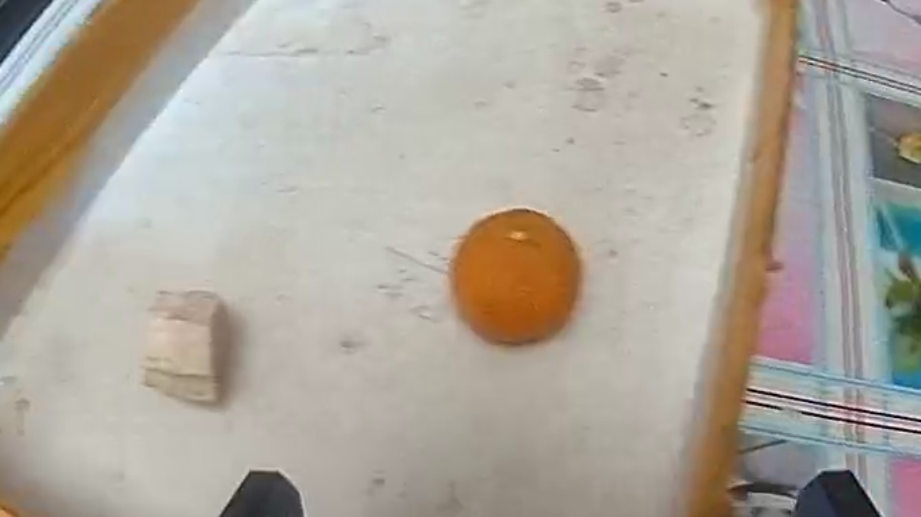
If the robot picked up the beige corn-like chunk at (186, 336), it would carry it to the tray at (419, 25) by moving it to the right in the frame.
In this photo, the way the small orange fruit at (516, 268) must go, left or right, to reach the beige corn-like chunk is left.
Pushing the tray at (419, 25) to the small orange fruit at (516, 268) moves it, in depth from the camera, closer
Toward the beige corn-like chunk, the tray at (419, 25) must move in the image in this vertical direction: down.
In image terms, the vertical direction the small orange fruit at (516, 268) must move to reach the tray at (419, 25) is up.
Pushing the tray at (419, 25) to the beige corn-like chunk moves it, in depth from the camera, closer
